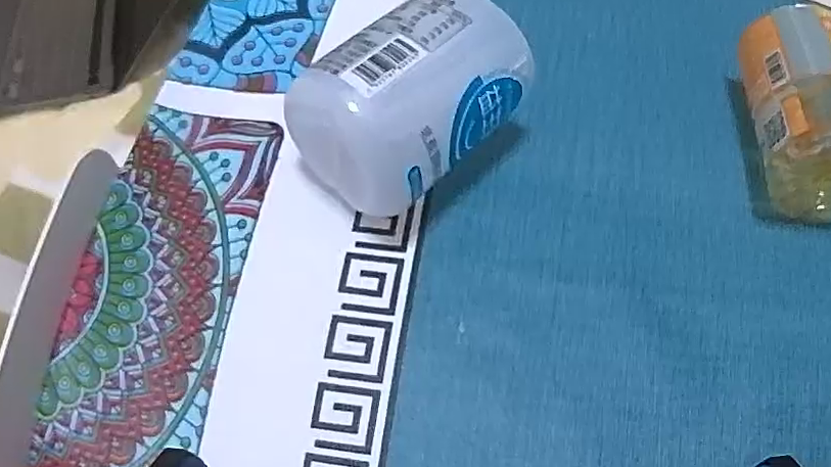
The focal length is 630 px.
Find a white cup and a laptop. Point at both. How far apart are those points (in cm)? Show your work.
White cup: at (408, 102), depth ≈ 19.0 cm
Laptop: at (85, 8), depth ≈ 52.6 cm
Difference across the image ≈ 45.8 cm
Depth difference = 52.6 - 19.0 = 33.6 cm
Total distance = √(difference across the image² + depth difference²) = √(45.8² + 33.6²) = 56.8 cm
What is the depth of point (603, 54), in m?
0.279
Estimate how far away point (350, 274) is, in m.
0.226
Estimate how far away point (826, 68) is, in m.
0.216
